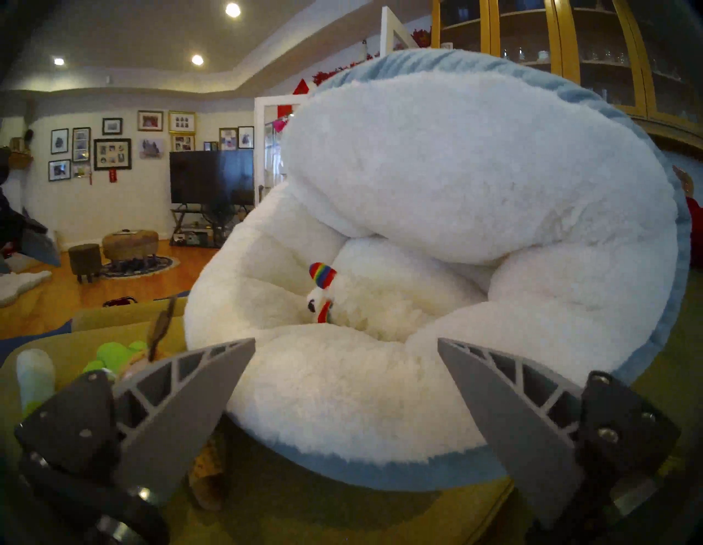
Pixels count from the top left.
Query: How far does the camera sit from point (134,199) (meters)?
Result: 3.838 meters
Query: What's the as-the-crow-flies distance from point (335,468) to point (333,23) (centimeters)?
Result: 292.2 centimeters
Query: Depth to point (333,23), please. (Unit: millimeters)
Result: 2002 millimeters
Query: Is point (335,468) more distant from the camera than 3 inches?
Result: Yes
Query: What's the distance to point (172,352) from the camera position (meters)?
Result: 0.357 meters
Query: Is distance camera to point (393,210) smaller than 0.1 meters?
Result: No
